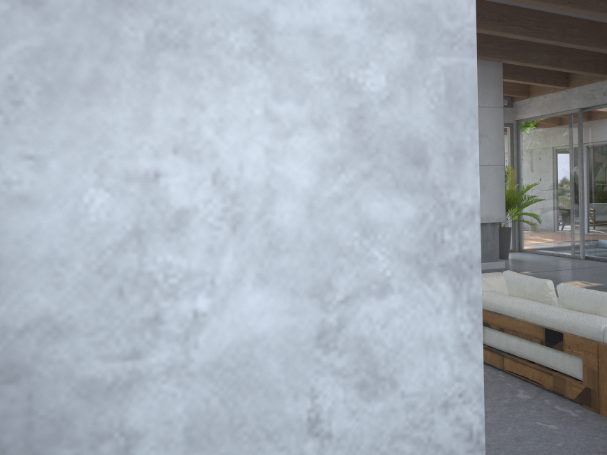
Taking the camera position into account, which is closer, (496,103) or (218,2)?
(218,2)

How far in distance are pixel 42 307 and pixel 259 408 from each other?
21 cm

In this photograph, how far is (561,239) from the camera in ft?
38.2

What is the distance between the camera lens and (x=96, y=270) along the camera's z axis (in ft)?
1.76

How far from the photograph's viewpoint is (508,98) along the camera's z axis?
1264 cm

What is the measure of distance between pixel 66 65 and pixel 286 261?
26 centimetres

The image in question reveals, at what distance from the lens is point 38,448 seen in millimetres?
529

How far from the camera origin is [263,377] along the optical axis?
587 mm

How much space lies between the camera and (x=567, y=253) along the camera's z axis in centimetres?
1150

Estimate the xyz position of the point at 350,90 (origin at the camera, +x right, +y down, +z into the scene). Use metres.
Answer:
(0.05, -0.13, 0.60)

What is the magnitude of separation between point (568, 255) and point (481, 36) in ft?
15.2

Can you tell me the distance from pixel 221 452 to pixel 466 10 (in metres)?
0.50

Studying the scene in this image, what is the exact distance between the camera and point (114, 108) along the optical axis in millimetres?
536

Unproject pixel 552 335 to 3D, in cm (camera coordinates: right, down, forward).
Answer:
(159, 69, 393)

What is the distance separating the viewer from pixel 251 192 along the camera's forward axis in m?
0.58

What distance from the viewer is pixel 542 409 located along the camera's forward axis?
369 cm

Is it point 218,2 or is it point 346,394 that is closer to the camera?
point 218,2

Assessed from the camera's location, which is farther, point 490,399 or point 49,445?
point 490,399

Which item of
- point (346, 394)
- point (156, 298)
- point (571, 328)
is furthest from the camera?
point (571, 328)

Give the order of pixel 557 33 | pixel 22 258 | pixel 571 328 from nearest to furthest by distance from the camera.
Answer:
pixel 22 258, pixel 571 328, pixel 557 33

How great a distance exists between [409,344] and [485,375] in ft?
13.4

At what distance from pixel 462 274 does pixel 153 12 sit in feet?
1.30

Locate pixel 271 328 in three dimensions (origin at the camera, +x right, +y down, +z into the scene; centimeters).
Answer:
(-3, 10, 59)
